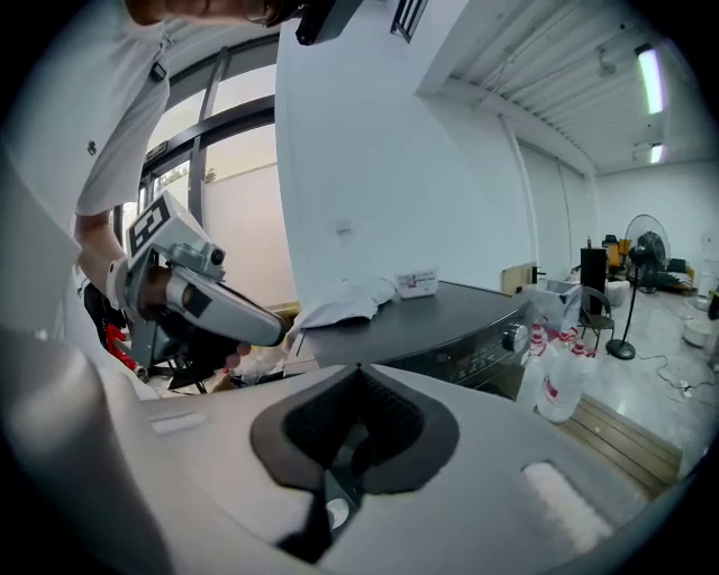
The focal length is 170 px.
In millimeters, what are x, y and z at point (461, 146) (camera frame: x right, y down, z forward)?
(846, -1110, 1067)

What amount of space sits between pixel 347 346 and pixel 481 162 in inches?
69.38

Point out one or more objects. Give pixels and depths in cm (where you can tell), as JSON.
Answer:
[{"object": "white cloth", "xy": [344, 302], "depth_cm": 44.0}, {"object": "control knob", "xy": [516, 334]}, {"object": "small white box", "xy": [416, 281], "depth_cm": 53.9}]

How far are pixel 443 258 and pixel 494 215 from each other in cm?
68.3

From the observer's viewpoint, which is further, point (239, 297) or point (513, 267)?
point (513, 267)

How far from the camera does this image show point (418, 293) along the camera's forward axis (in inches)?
21.58

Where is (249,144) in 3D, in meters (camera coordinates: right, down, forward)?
(-0.969, -1.198, 1.100)

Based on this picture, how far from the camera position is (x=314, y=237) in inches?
40.55

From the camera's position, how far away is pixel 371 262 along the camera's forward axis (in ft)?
3.591

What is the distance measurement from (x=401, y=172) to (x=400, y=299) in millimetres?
949

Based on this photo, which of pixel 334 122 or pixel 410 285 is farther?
pixel 334 122

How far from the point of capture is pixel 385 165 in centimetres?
102.4

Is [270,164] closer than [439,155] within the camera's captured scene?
No

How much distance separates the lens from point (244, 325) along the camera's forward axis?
0.110 meters

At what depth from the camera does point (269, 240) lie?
1239 mm

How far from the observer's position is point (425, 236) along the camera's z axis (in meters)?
1.116

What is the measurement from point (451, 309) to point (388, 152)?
3.758 ft

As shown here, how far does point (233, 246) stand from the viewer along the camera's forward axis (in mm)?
1207
